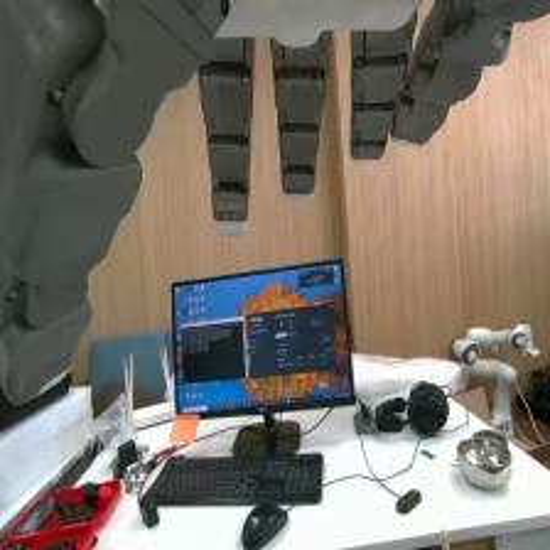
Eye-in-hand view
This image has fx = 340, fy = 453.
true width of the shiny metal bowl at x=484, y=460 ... 10.8 cm
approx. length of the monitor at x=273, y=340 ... 54.6 cm
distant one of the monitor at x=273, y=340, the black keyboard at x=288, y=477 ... The monitor
